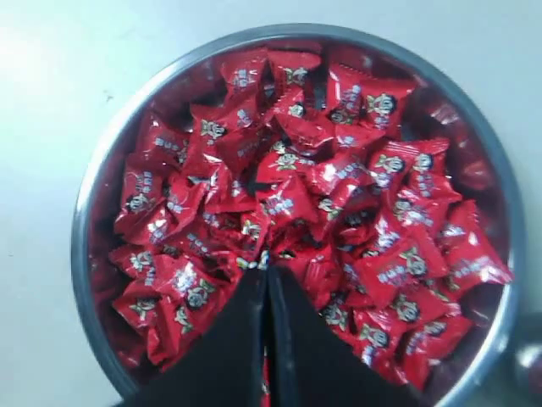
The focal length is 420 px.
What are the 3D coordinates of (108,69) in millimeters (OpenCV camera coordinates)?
(-104, -75, 274)

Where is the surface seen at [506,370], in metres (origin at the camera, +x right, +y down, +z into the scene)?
(0.118, 0.092, 0.209)

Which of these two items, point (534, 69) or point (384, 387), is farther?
point (534, 69)

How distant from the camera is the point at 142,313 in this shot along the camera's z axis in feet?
0.75

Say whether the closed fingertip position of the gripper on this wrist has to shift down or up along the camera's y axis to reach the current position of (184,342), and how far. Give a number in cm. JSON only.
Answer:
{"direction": "down", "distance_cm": 5.4}

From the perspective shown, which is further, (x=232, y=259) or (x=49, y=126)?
(x=49, y=126)

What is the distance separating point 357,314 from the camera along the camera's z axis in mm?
234

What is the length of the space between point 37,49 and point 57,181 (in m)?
0.09

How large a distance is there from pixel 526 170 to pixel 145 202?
227 mm

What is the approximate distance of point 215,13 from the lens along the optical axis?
27.6 cm

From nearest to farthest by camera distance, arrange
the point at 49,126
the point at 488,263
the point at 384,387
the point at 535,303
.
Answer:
the point at 384,387 → the point at 488,263 → the point at 535,303 → the point at 49,126

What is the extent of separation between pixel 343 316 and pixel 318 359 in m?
0.17

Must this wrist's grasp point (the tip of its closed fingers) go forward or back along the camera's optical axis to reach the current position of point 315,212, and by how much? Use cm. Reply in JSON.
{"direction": "forward", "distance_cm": 9.9}

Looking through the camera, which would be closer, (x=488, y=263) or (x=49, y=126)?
(x=488, y=263)

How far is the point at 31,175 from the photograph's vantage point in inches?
10.48

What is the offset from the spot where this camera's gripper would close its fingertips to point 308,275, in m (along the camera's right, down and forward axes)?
(0.021, 0.016, 0.101)

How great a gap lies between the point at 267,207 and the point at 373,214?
6.3 centimetres

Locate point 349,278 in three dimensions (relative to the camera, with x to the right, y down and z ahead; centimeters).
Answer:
(4.3, 5.0, 22.7)

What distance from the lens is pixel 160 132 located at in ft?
0.79

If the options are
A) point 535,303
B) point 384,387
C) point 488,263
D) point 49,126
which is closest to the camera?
point 384,387

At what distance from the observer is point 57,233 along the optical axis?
26.0cm

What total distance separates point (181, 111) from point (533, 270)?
0.23 m

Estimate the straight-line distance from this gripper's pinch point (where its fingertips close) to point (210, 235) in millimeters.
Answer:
118

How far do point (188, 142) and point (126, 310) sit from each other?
10.0 cm

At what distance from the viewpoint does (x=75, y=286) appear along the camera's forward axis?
8.54 inches

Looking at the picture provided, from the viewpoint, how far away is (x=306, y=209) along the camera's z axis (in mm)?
214

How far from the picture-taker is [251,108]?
24.1cm
